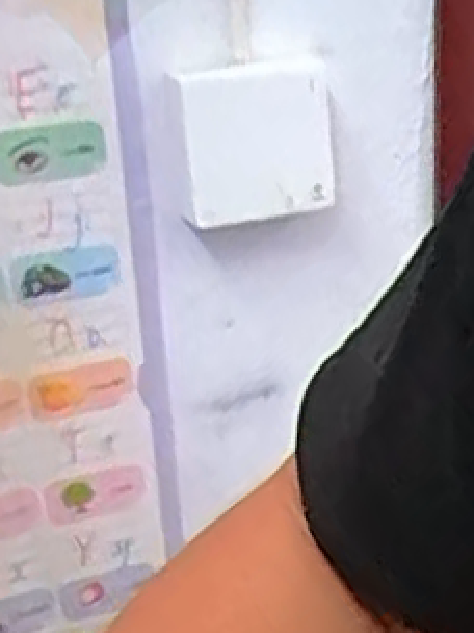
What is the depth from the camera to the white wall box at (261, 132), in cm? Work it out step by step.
Edge pixels: (173, 157), (332, 138)
True size across the line of sight ≈ 9.4 cm
Size in pixels = √((332 − 173)² + (157 − 138)²) = 160 px
Focal length ≈ 1190 px
Depth = focal length × true size ÷ size in pixels = 1190 × 9.4 ÷ 160 = 69.9 cm
